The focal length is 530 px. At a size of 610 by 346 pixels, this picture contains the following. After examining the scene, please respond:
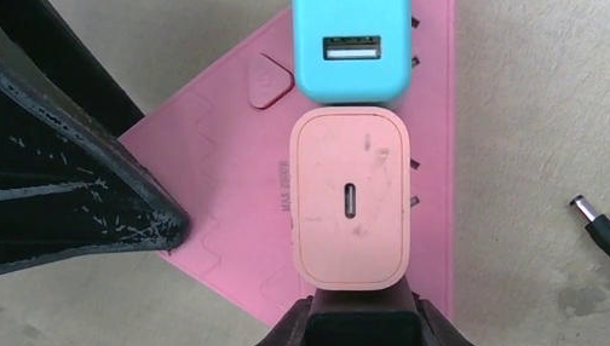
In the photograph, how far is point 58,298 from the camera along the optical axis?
0.808 feet

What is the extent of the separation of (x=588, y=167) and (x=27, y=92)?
6.39 inches

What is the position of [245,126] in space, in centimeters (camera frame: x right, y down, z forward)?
(-1.7, -1.4, 16.4)

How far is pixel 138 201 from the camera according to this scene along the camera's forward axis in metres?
0.149

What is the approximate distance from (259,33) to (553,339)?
0.475 ft

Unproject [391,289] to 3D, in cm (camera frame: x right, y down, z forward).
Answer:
(2.1, 2.9, 12.7)

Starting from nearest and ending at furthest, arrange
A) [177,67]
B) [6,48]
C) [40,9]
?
[6,48] < [40,9] < [177,67]

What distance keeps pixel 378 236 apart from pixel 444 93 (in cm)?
5.6

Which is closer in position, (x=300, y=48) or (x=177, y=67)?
(x=300, y=48)

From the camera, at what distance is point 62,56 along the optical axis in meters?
0.169

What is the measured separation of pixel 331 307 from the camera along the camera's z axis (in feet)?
0.383

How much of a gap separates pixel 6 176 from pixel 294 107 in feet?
0.245

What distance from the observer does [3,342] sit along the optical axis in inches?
10.19

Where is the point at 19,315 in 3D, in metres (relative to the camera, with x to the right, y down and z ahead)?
(-0.130, 0.066, 0.254)

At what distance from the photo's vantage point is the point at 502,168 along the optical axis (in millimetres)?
179

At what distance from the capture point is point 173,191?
17.0 centimetres

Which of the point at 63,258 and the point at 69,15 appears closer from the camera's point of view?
the point at 63,258

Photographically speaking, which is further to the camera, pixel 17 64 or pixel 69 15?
pixel 69 15

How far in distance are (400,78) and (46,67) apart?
11.1 centimetres

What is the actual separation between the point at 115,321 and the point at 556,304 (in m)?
0.184

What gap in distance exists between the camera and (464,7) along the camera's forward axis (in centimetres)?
18.1

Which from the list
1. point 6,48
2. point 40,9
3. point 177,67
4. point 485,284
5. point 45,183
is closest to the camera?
point 6,48

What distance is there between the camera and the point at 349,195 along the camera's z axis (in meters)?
0.119
